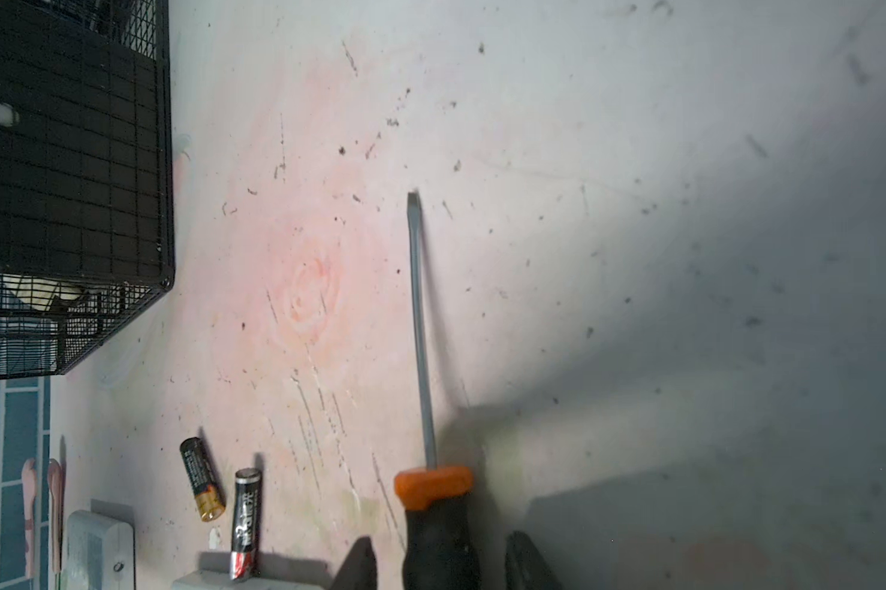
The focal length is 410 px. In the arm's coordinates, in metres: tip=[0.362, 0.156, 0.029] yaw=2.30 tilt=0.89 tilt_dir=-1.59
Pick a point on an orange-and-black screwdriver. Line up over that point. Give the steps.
Orange-and-black screwdriver: pixel (433, 559)
Where the gripper would land: (431, 557)
Offset right in the image ≈ 0.001 m
Offset up in the image ≈ 0.001 m
Image right, in the arm's axes = (cos(yaw), sin(yaw)) = (cos(2.30), sin(2.30)) = (-0.666, 0.746)
Image up, in the arm's axes = (-sin(yaw), cos(yaw)) = (-0.746, -0.666)
Move = offset right · image right + offset up · image up = 0.001 · (-0.666, 0.746) + 0.001 · (-0.746, -0.666) = (-0.001, 0.000) m
Goal = tip + move = (0.362, 0.156) + (-0.001, 0.000) = (0.361, 0.156) m
Distance to move = √((-0.001)² + 0.000²) = 0.001 m
Already lined up (within 0.02 m)? 0.001 < 0.02, so yes
